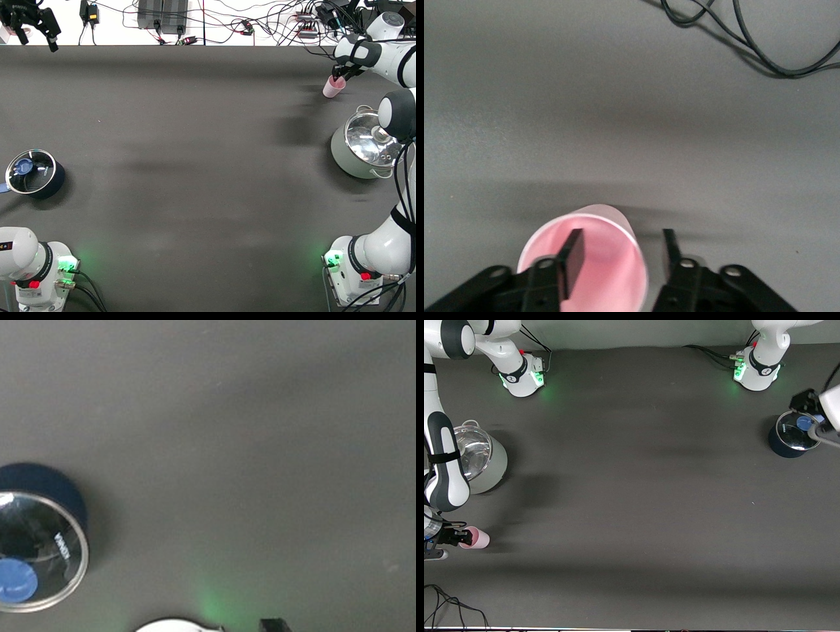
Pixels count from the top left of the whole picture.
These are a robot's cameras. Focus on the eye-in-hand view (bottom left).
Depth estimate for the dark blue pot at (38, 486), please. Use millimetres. I'd say 570 millimetres.
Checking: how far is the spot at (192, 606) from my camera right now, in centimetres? Looks like 76.2 centimetres.
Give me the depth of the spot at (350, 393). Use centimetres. The depth is 64.6 centimetres.
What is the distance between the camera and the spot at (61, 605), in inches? It's roughly 28.3 inches from the lens.
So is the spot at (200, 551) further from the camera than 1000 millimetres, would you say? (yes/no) No
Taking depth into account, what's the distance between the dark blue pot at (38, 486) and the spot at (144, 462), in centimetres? They're about 13.8 centimetres apart.
